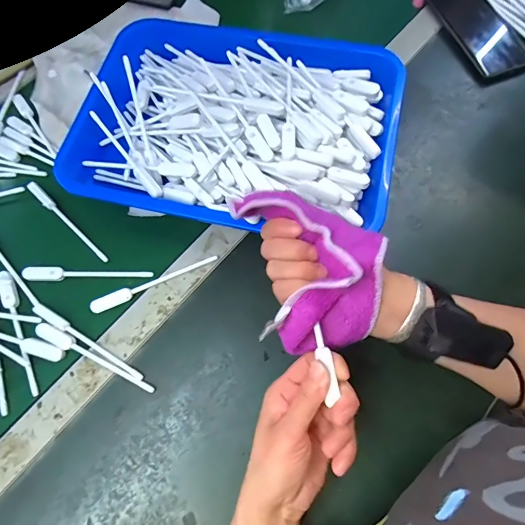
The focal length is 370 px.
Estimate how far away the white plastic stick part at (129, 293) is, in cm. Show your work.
Edge pixels: (89, 309), (219, 257)
Physical span ≈ 15.4 cm
Span in the image = √((219 − 89)² + (309 − 257)²) = 140 px
Depth = focal length × physical span ÷ span in the image = 370 × 15.4 ÷ 140 = 40.7 cm
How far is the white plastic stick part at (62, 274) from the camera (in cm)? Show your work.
Edge pixels: (21, 274), (153, 274)
Physical span ≈ 14.8 cm
Span in the image = 153 − 21 = 132 px
Depth = focal length × physical span ÷ span in the image = 370 × 14.8 ÷ 132 = 41.5 cm
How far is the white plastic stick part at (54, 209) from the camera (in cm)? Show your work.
Edge pixels: (29, 183), (105, 262)
Physical span ≈ 13.0 cm
Span in the image = √((105 − 29)² + (262 − 183)²) = 110 px
Depth = focal length × physical span ÷ span in the image = 370 × 13.0 ÷ 110 = 43.7 cm
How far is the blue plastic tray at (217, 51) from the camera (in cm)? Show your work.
Edge pixels: (77, 113), (394, 157)
Physical span ≈ 38.2 cm
Span in the image = √((394 − 77)² + (157 − 113)²) = 320 px
Depth = focal length × physical span ÷ span in the image = 370 × 38.2 ÷ 320 = 44.2 cm
